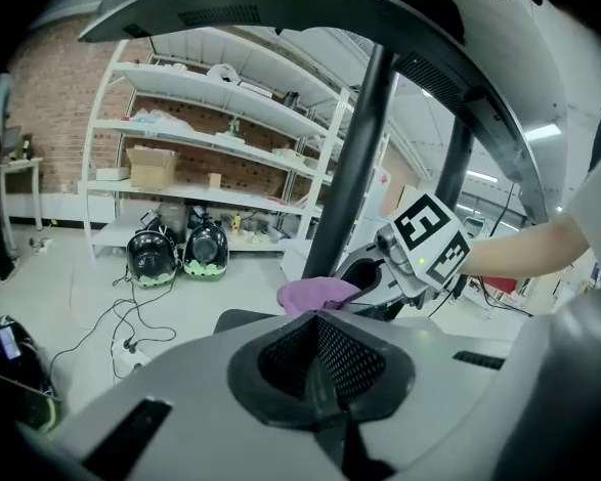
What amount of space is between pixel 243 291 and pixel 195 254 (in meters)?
0.441

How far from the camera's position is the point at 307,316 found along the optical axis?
10.0 cm

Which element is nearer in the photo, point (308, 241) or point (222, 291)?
point (222, 291)

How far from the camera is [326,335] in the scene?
0.094m

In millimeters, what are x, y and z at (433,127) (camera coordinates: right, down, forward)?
(2598, -2247, 1992)

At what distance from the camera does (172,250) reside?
845mm

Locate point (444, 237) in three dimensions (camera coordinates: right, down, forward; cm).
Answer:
(12.6, -0.2, 10.4)

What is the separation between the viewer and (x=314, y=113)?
5.600 ft

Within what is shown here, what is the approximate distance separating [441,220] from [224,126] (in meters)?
2.019

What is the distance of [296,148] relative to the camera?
6.145ft

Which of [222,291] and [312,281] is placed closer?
[312,281]

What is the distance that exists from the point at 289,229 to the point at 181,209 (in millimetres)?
1439

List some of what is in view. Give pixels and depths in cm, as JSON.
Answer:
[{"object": "cloth", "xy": [314, 293], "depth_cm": 18.5}]

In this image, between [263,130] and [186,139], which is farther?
[263,130]

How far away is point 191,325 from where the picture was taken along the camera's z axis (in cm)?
71.5

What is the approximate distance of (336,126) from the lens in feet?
4.413

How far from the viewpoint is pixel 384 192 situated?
7.810ft

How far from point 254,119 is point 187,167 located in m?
0.905
